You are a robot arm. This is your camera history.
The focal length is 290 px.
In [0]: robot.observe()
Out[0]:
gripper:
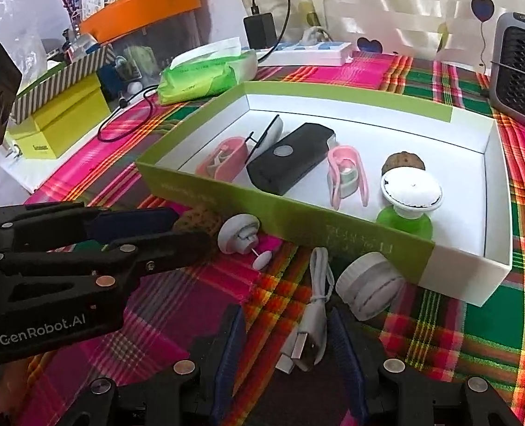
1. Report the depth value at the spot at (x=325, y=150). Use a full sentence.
The spot at (x=325, y=150) sits 19.8 cm from the camera.
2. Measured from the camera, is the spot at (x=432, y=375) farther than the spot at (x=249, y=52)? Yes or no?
No.
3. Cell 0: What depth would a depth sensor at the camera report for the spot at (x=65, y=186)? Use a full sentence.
The distance between the camera and the spot at (x=65, y=186) comes out to 30.3 cm.
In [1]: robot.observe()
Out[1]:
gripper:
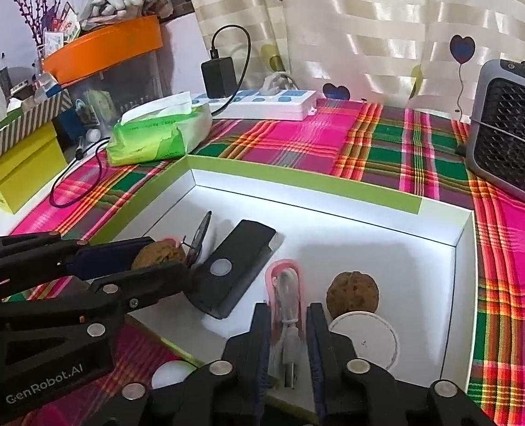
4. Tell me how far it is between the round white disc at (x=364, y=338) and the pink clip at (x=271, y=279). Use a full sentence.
The segment joining the round white disc at (x=364, y=338) and the pink clip at (x=271, y=279) has a length of 6.5 cm.
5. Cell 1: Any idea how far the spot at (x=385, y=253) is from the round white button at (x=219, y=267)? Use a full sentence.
Between the spot at (x=385, y=253) and the round white button at (x=219, y=267), the distance is 10.9 cm.
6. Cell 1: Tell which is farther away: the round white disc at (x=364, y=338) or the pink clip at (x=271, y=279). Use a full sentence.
Between the round white disc at (x=364, y=338) and the pink clip at (x=271, y=279), the more distant from the lens is the pink clip.
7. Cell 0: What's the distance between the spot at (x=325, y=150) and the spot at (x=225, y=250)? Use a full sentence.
The distance of the spot at (x=325, y=150) from the spot at (x=225, y=250) is about 10.2 cm.
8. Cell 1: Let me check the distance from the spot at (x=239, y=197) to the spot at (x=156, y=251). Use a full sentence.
The real-world distance between the spot at (x=239, y=197) and the spot at (x=156, y=251) is approximately 10.8 cm.
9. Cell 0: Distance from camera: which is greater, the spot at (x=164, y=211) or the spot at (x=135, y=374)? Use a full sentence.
Out of the spot at (x=164, y=211) and the spot at (x=135, y=374), the one further from the camera is the spot at (x=164, y=211).
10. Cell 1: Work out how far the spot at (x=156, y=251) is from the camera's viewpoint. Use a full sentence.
In camera coordinates, the spot at (x=156, y=251) has a depth of 15.7 cm.
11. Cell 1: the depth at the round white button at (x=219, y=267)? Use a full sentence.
The range from the camera to the round white button at (x=219, y=267) is 16.3 cm.
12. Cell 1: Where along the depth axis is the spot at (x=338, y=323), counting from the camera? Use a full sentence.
As far as I can tell, the spot at (x=338, y=323) is 11.4 cm from the camera.
